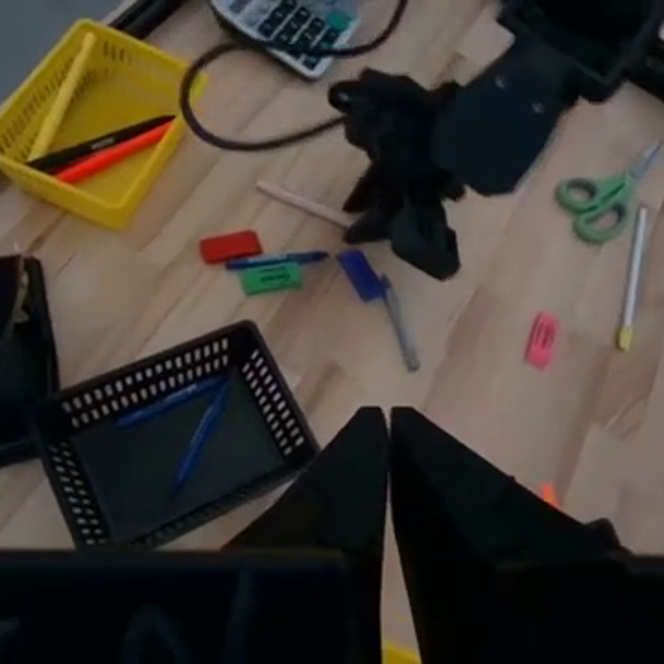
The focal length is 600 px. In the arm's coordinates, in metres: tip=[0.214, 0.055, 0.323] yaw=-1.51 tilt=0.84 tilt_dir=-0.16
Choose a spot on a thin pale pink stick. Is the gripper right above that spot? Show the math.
Thin pale pink stick: pixel (273, 190)
Spot straight below the gripper: (243, 582)
Offset right in the picture ≈ 0.002 m
Offset up in the picture ≈ 0.316 m
Picture right, in the arm's axes = (cos(yaw), sin(yaw)) = (cos(-1.51), sin(-1.51)) = (0.061, -0.998)
Picture up, in the arm's axes = (-sin(yaw), cos(yaw)) = (0.998, 0.061)
Move = offset right × picture right + offset up × picture up = 0.002 × (0.061, -0.998) + 0.316 × (0.998, 0.061) = (0.315, 0.017) m
New position = tip + move = (0.214, 0.055) + (0.315, 0.017) = (0.529, 0.072) m
Distance to move = √(0.315² + 0.017²) = 0.315 m
Lined up (within 0.02 m)? 0.315 ≥ 0.02, so no
